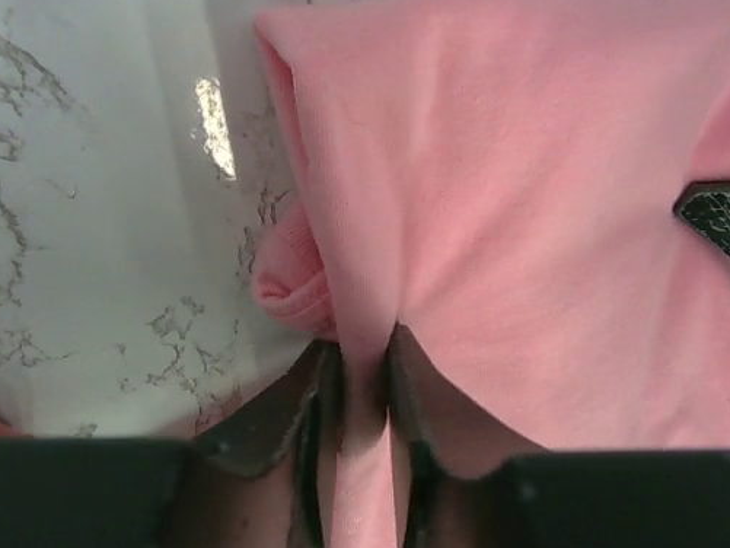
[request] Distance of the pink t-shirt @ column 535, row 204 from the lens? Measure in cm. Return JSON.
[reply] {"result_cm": 16.0}
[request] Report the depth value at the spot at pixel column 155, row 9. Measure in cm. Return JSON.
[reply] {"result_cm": 10.2}
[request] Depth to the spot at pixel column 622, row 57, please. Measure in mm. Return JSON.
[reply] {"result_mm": 150}
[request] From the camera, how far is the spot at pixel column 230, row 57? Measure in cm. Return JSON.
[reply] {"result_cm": 11.3}
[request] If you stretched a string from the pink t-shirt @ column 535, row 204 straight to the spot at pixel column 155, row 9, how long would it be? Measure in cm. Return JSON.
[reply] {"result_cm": 10.8}
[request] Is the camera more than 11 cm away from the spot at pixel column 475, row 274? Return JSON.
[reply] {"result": true}
